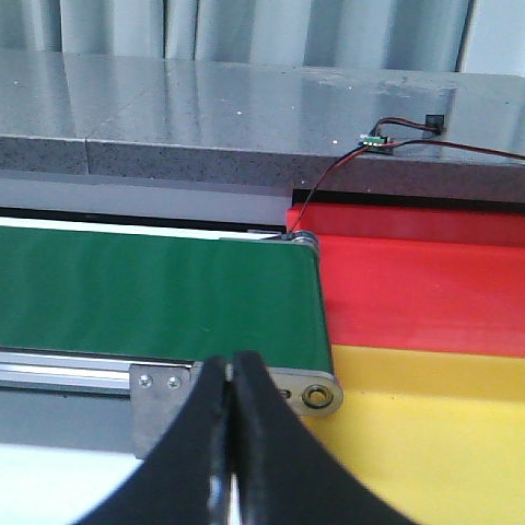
tool tip to the yellow tray seen at (450,439), in tool frame
right: 134 millimetres; down: 157 millimetres; forward: 177 millimetres
Are my finger tips less than 200 millimetres off from the red tray seen at (439,289)?
no
